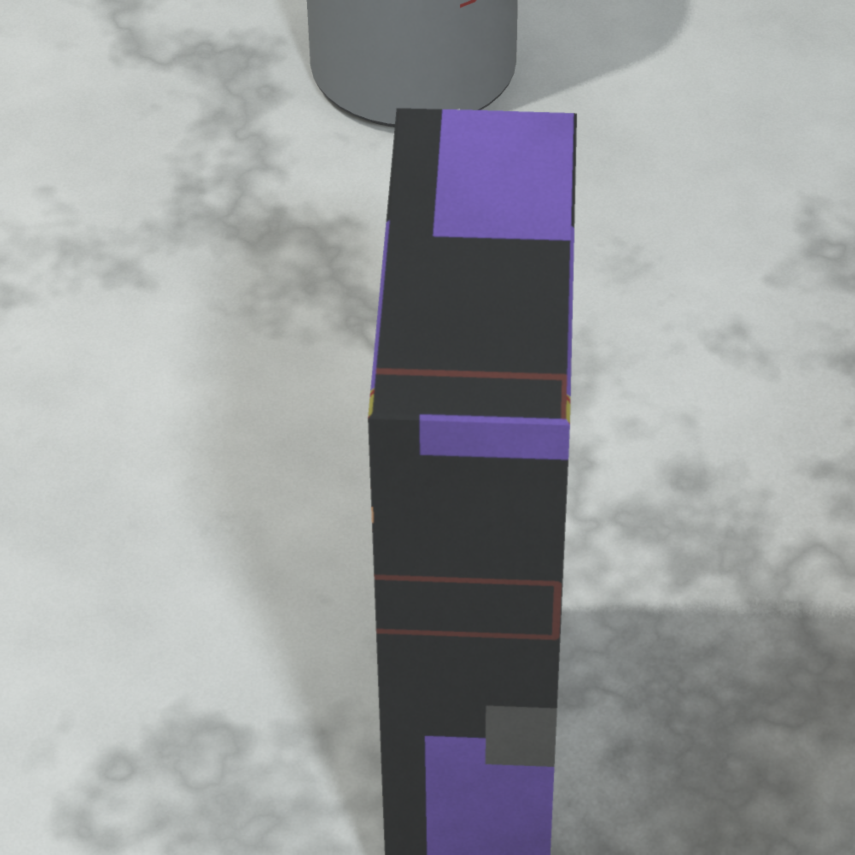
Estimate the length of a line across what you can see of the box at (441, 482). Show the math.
True size ≈ 3.9 cm
Edges: (370, 480), (567, 486)
Apparent size = sqrt((567 - 370)^2 + (486 - 480)^2) = 197 px
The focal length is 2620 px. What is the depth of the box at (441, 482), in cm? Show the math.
Distance = focal length * true size / apparent size = 2620 * 3.9 / 197 = 51.9 cm
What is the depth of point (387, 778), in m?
0.594
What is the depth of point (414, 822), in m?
0.606
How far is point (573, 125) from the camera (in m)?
0.560
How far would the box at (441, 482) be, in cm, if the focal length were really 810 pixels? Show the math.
Distance = focal length * true size / apparent size = 810 * 3.9 / 197 = 16.0 cm
